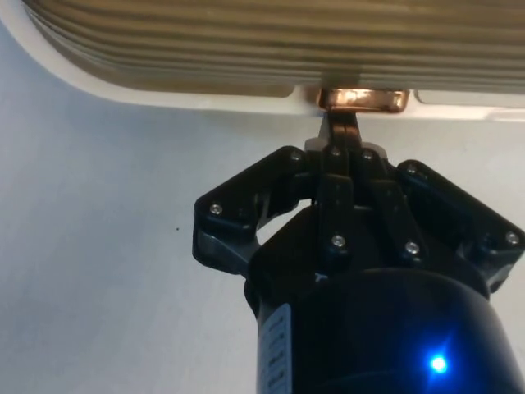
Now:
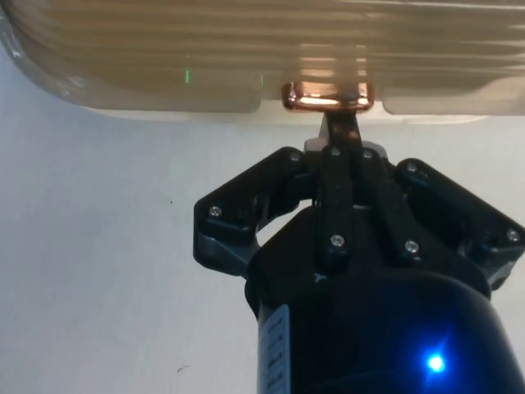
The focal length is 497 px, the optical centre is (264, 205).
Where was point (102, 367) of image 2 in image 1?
out of view
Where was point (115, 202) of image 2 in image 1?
[111, 226]
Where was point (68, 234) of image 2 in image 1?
[54, 263]
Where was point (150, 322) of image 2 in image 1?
[146, 373]
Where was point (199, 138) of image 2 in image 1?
[214, 152]
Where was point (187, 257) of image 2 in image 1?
[193, 295]
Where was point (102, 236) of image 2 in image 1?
[94, 267]
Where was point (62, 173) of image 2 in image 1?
[51, 190]
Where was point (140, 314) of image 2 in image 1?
[134, 363]
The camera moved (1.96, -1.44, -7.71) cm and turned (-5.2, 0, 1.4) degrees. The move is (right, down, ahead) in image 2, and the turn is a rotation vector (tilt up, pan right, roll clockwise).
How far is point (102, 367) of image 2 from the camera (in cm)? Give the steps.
Match in image 1: out of view, so can't triangulate
Depth by eye ≈ 58.6 cm
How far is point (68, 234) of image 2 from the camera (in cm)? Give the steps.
Match in image 1: (54, 263)
Lens distortion: small
Corrected for the turn = (54, 263) rotated by (5.2, 0, -1.4) degrees = (56, 223)
Shift in x = 56 − 68 = -12 px
Pixels from centre = 56 − 264 = -208 px
Depth = (focal length × move right − pixels from centre × move ahead) ÷ shift = (497 × 1.96 − (-208) × (-7.71)) ÷ (-12) = (974.12 − 1603.68) ÷ (-12) = -629.56 ÷ (-12) = 52.5 cm
